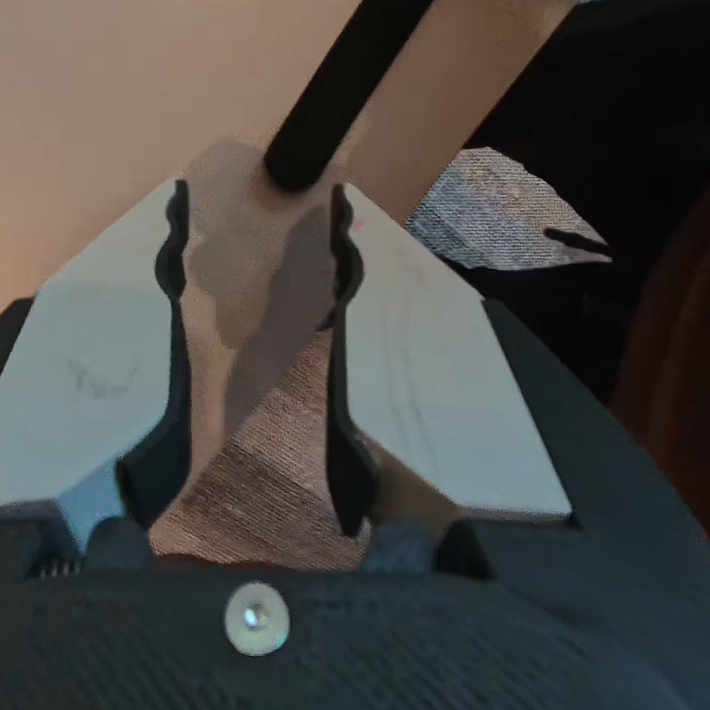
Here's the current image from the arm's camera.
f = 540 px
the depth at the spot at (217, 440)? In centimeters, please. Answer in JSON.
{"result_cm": 18.6}
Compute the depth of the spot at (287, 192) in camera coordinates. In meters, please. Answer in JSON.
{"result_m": 0.161}
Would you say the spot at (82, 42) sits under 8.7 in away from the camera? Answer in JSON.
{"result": true}
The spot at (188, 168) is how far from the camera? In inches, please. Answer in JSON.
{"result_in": 5.8}
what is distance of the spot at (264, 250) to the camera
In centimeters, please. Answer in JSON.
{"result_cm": 16.6}
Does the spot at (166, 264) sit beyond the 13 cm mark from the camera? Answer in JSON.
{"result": false}
